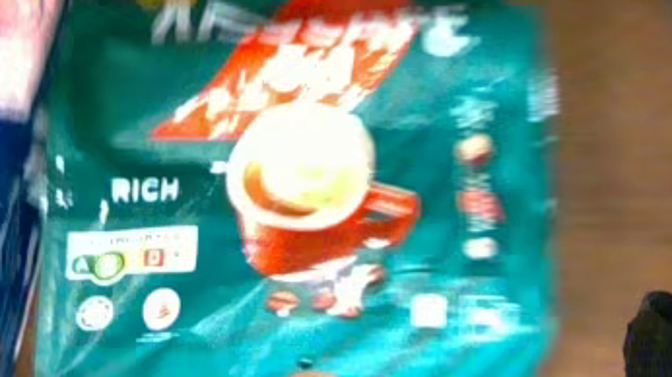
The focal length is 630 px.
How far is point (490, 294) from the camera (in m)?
0.25
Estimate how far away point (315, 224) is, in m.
0.24
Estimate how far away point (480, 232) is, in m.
0.25
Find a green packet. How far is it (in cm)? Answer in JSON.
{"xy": [303, 98], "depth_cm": 25.0}
